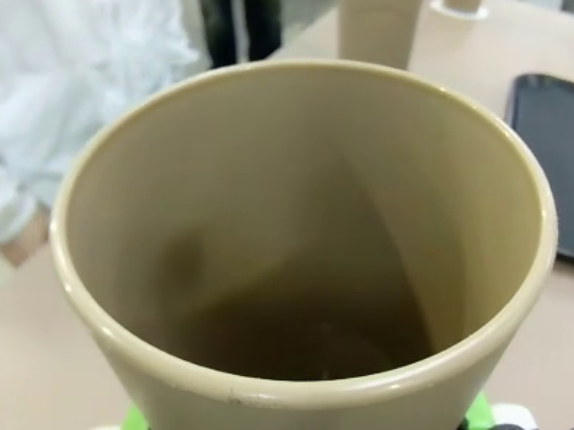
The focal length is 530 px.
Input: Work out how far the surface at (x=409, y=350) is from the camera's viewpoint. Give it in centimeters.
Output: Approximately 14.2 centimeters.
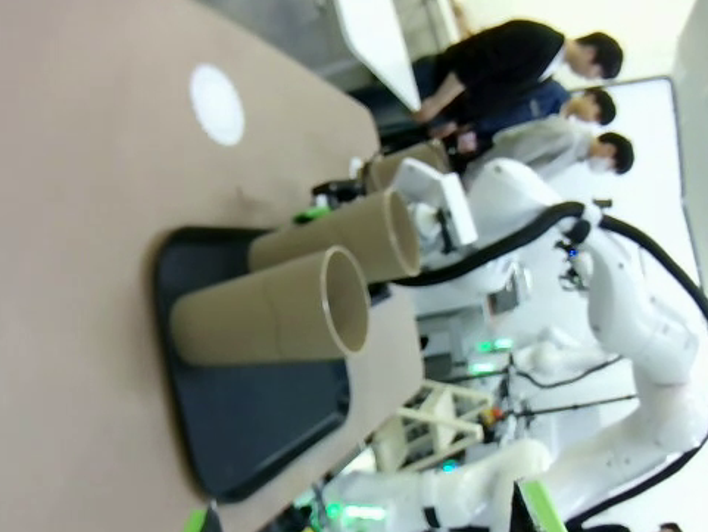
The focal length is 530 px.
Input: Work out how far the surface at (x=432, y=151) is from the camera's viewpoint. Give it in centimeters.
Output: Approximately 87.6 centimeters.
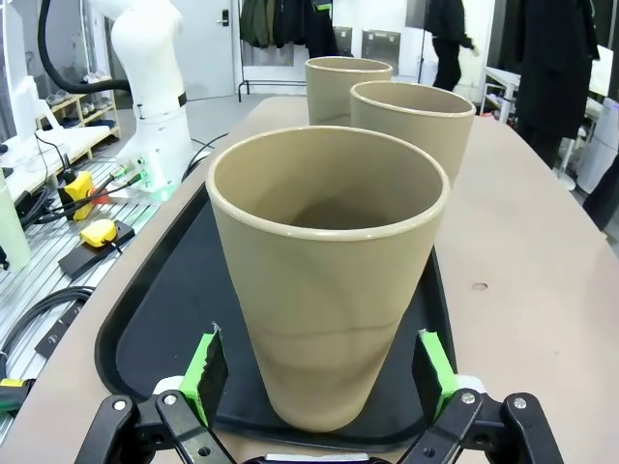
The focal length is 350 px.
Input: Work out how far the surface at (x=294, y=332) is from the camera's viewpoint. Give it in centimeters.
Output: Approximately 11.9 centimeters.
